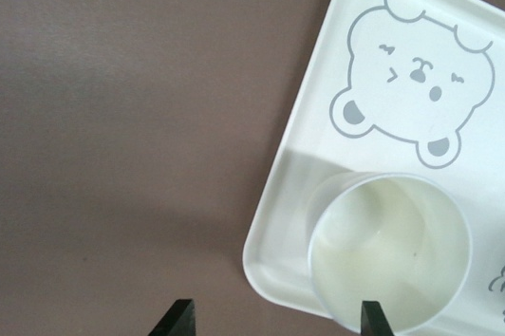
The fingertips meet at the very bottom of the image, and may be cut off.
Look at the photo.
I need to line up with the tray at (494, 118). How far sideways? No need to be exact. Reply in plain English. The side offset from the fingertips to the tray works out to 14 cm to the right.
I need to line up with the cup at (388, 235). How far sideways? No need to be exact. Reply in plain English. The side offset from the fingertips to the cup at (388, 235) works out to 7 cm to the right.
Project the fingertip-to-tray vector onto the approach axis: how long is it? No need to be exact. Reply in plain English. For the fingertips to be even with the tray, the arm must advance 9 cm.
